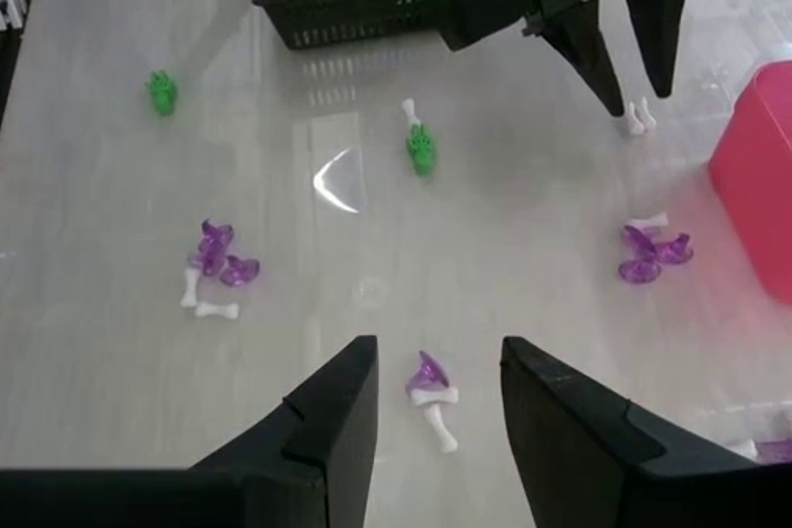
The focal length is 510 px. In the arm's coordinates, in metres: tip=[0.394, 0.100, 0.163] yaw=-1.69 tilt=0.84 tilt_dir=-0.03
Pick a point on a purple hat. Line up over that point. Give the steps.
Purple hat: at (429, 376)
Spot straight below the gripper: (454, 466)
Gap right in the picture: about -0.011 m
Gap up in the picture: about 0.045 m
Picture right, in the arm's axes = (cos(yaw), sin(yaw)) = (cos(-1.69), sin(-1.69)) = (-0.119, -0.993)
Picture up, in the arm's axes = (-sin(yaw), cos(yaw)) = (0.993, -0.119)
Move = gap right * picture right + gap up * picture up = -0.011 * (-0.119, -0.993) + 0.045 * (0.993, -0.119) = (0.046, 0.006) m
New position = tip + move = (0.394, 0.100) + (0.046, 0.006) = (0.440, 0.106) m
Distance to move = sqrt(0.046^2 + 0.006^2) = 0.046 m
Lined up to begin with (within 0.02 m)? 0.046 >= 0.02, so no
